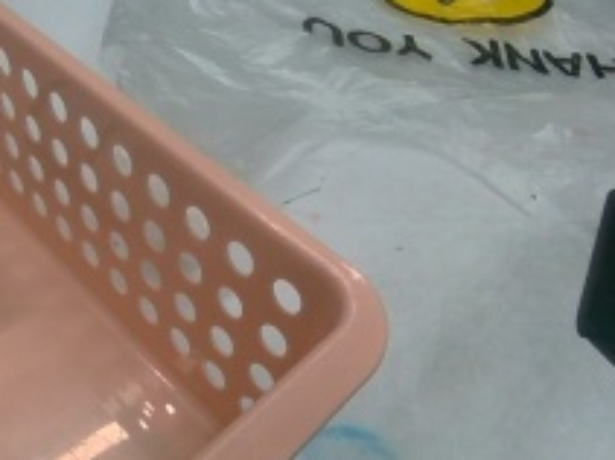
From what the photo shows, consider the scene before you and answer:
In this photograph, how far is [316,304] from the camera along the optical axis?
0.445 ft

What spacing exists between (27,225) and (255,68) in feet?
0.51

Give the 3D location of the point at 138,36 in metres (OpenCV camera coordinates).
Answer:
(-0.092, -0.105, 0.338)

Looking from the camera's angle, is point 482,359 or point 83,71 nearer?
point 83,71

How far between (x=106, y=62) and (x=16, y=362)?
7.33 inches

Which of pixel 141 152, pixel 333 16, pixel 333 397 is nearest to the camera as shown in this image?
pixel 333 397

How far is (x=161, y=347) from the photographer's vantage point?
0.19 metres

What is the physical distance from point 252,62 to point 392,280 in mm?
152

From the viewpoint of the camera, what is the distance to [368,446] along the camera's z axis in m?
0.20

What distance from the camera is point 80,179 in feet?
0.60

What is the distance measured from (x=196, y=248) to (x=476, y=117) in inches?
8.87

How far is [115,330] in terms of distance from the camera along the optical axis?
0.663 ft

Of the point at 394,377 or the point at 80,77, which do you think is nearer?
the point at 80,77

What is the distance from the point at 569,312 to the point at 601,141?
132mm

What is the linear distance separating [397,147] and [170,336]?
168 millimetres

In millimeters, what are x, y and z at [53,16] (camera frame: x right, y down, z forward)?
(-142, -120, 345)

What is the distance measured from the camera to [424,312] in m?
0.24

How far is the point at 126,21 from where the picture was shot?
348 mm

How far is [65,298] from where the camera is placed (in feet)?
0.68

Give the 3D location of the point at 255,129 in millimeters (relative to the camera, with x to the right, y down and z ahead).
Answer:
(-25, -47, 298)

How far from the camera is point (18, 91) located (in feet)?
0.61

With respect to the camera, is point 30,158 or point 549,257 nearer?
point 30,158

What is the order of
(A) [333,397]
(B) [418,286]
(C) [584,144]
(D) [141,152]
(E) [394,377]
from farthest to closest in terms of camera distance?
1. (C) [584,144]
2. (B) [418,286]
3. (E) [394,377]
4. (D) [141,152]
5. (A) [333,397]
